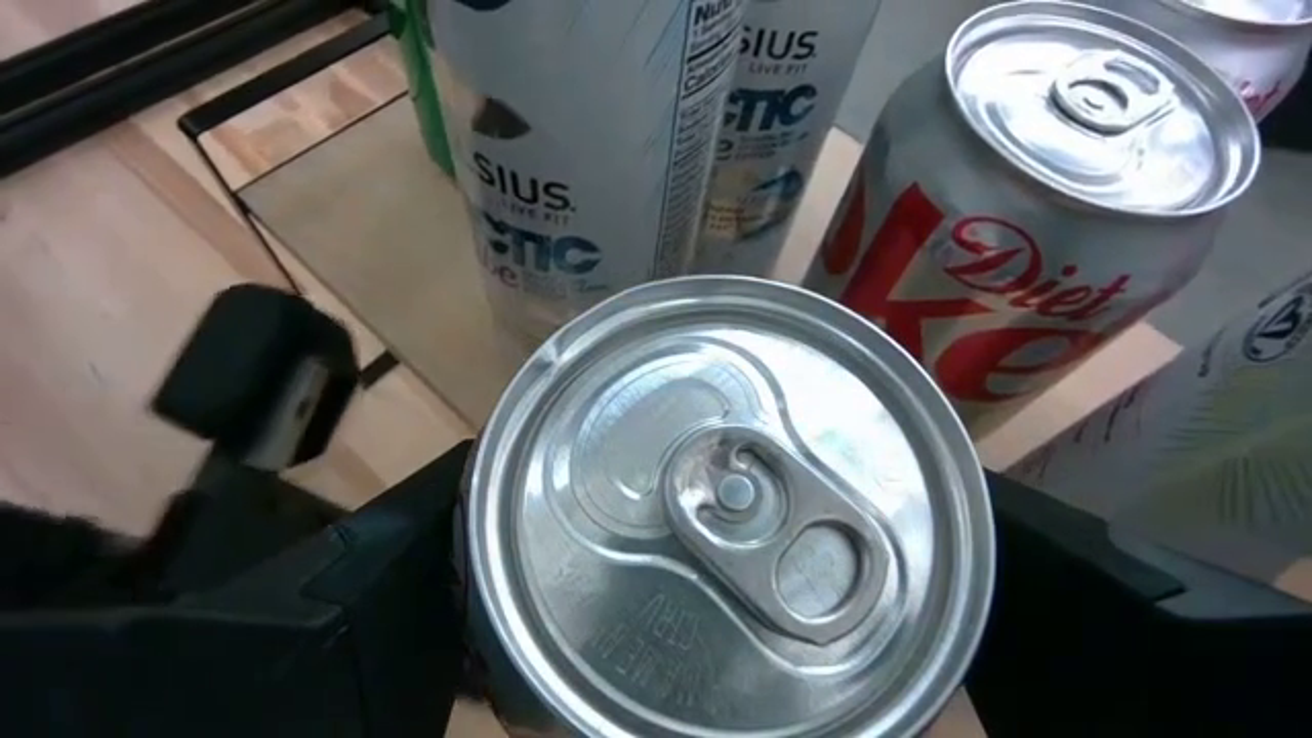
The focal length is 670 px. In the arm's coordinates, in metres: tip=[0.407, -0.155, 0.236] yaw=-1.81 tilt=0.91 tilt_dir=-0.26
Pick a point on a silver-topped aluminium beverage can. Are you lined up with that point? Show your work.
Silver-topped aluminium beverage can: pixel (730, 503)
Spot straight below the gripper: (716, 475)
Offset right in the picture: about -0.003 m
Offset up in the picture: about -0.017 m
Picture right, in the arm's axes = (cos(yaw), sin(yaw)) = (cos(-1.81), sin(-1.81)) = (-0.237, -0.972)
Picture up, in the arm's axes = (-sin(yaw), cos(yaw)) = (0.972, -0.237)
Move = offset right * picture right + offset up * picture up = -0.003 * (-0.237, -0.972) + (-0.017) * (0.972, -0.237) = (-0.016, 0.007) m
Goal = tip + move = (0.407, -0.155) + (-0.016, 0.007) = (0.391, -0.148) m
Length of the move = sqrt((-0.016)^2 + 0.007^2) = 0.017 m
Lined up (within 0.02 m)? 0.017 < 0.02, so yes
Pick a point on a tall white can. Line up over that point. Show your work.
Tall white can: pixel (595, 142)
Spot straight below the gripper: (716, 475)
Offset right in the picture: about -0.021 m
Offset up in the picture: about 0.046 m
Picture right, in the arm's axes = (cos(yaw), sin(yaw)) = (cos(-1.81), sin(-1.81)) = (-0.237, -0.972)
Picture up, in the arm's axes = (-sin(yaw), cos(yaw)) = (0.972, -0.237)
Move = offset right * picture right + offset up * picture up = -0.021 * (-0.237, -0.972) + 0.046 * (0.972, -0.237) = (0.050, 0.010) m
Goal = tip + move = (0.407, -0.155) + (0.050, 0.010) = (0.457, -0.145) m
Length of the move = sqrt(0.050^2 + 0.010^2) = 0.051 m
Lined up before the move (within 0.02 m)? 0.051 >= 0.02, so no
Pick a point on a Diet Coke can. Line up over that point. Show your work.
Diet Coke can: pixel (1046, 185)
Spot straight below the gripper: (716, 475)
Offset right in the picture: about 0.051 m
Offset up in the picture: about 0.037 m
Picture right, in the arm's axes = (cos(yaw), sin(yaw)) = (cos(-1.81), sin(-1.81)) = (-0.237, -0.972)
Picture up, in the arm's axes = (-sin(yaw), cos(yaw)) = (0.972, -0.237)
Move = offset right * picture right + offset up * picture up = 0.051 * (-0.237, -0.972) + 0.037 * (0.972, -0.237) = (0.024, -0.058) m
Goal = tip + move = (0.407, -0.155) + (0.024, -0.058) = (0.431, -0.213) m
Length of the move = sqrt(0.024^2 + (-0.058)^2) = 0.063 m
Lined up before the move (within 0.02 m)? 0.063 >= 0.02, so no
